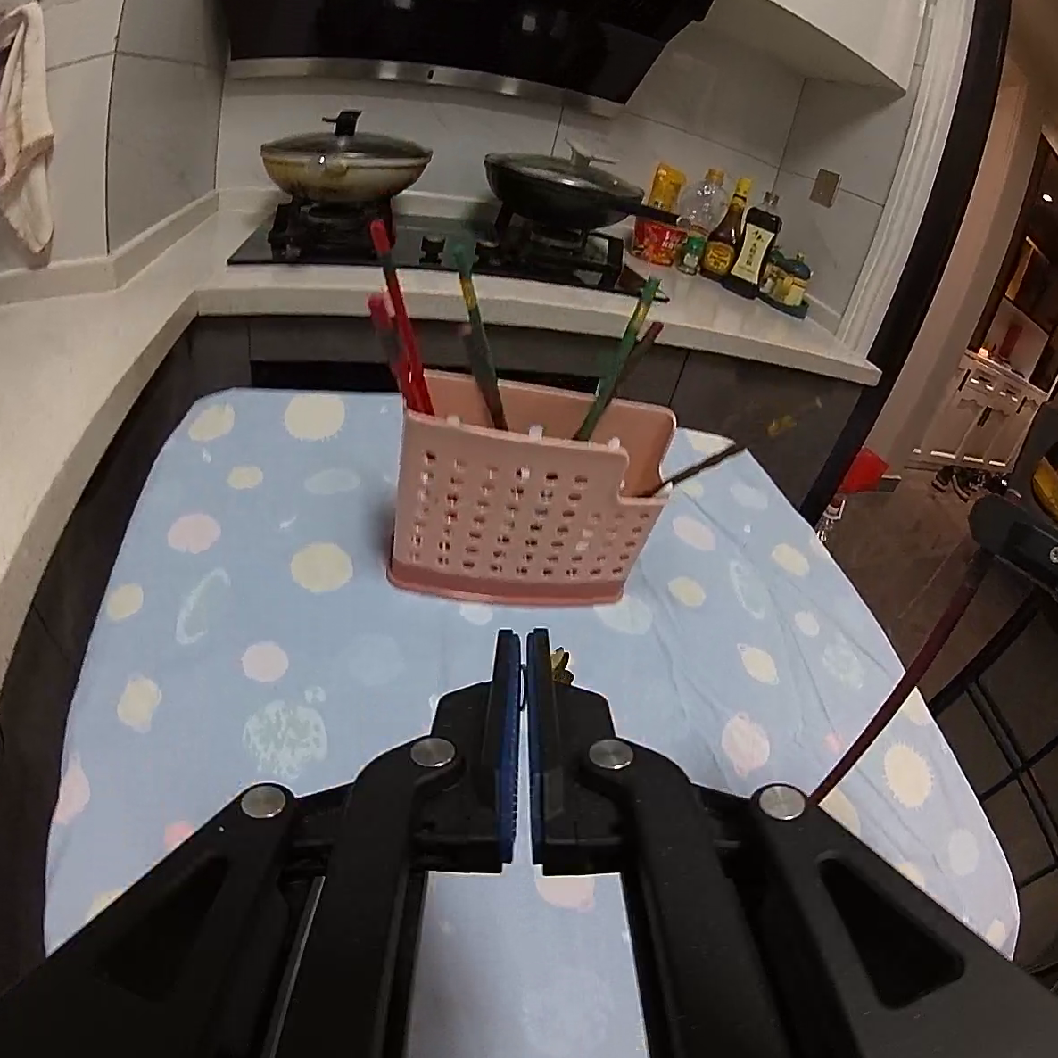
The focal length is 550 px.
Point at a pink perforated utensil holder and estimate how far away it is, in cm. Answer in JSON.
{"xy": [529, 516], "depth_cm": 35.5}
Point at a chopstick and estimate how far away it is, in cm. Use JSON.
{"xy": [376, 226], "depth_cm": 28.5}
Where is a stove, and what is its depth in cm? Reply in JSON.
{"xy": [306, 234], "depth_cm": 82.7}
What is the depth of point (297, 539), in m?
0.40
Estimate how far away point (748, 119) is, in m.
1.13
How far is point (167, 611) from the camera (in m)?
0.32
